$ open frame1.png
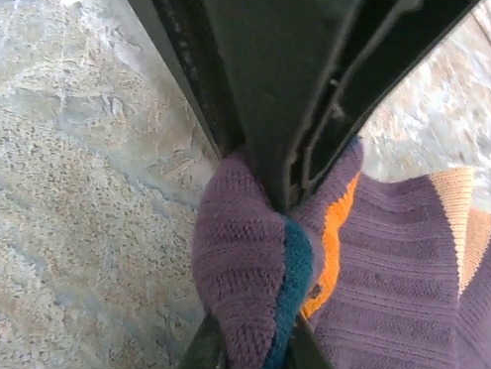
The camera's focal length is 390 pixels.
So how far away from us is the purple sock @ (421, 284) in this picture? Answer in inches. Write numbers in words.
five inches
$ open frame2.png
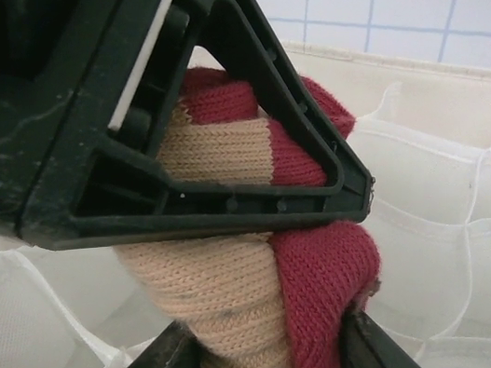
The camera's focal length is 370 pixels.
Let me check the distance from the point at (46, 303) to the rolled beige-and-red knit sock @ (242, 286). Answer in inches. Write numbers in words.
six inches
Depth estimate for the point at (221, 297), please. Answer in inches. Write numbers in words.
three inches
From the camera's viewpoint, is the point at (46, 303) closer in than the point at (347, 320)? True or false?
false
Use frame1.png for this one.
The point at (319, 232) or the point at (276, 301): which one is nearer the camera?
the point at (276, 301)
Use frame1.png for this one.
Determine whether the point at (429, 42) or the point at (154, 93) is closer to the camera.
the point at (429, 42)
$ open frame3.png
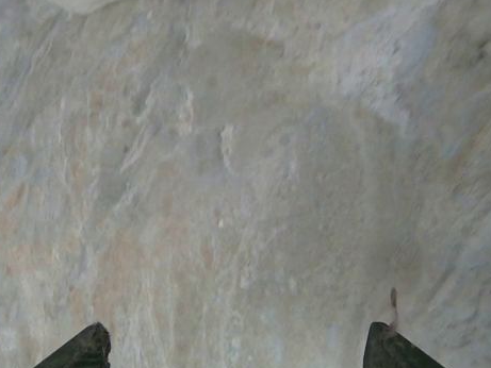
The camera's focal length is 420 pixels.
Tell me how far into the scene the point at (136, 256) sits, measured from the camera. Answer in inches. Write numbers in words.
nine inches
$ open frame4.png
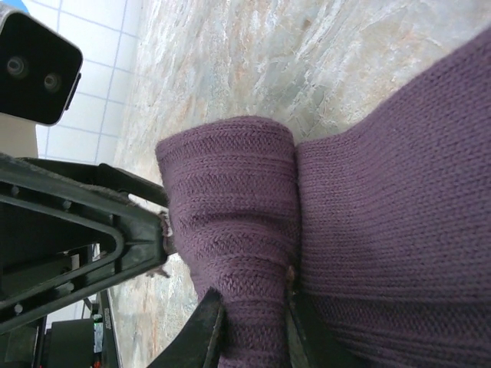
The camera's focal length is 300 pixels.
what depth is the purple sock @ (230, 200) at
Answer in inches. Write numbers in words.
four inches
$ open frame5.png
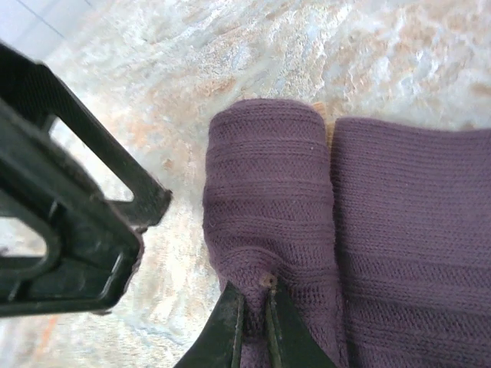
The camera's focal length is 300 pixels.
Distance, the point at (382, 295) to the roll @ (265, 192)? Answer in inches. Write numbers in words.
two inches
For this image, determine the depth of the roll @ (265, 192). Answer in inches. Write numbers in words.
four inches
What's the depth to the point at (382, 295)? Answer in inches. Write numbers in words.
four inches
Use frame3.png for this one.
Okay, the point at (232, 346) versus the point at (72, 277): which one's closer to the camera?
the point at (232, 346)
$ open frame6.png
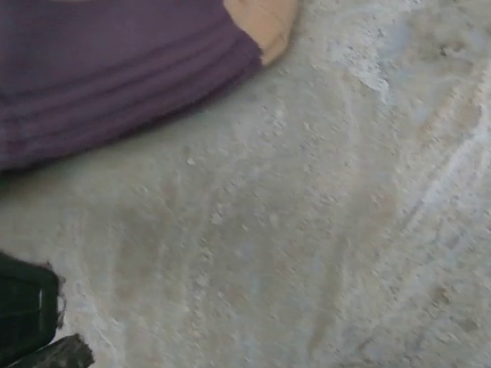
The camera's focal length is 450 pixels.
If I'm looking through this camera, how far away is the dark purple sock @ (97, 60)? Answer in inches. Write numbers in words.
eight inches
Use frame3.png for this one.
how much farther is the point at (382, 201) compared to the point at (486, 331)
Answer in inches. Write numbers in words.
one inch
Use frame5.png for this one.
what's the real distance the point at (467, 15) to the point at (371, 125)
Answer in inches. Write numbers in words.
three inches
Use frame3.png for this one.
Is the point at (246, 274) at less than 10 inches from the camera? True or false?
true
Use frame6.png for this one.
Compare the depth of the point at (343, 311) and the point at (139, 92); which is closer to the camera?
the point at (343, 311)
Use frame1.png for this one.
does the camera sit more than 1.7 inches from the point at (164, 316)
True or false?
true
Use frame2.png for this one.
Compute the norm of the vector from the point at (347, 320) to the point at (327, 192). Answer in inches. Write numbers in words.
one inch
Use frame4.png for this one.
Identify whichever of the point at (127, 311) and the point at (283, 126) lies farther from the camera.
the point at (127, 311)
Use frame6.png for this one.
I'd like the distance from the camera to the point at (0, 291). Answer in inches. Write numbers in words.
three inches
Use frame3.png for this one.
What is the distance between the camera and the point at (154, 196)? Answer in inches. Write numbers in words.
nine inches
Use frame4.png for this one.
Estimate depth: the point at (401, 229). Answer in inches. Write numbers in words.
three inches
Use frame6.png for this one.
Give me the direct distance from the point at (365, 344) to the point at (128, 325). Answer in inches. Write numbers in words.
four inches
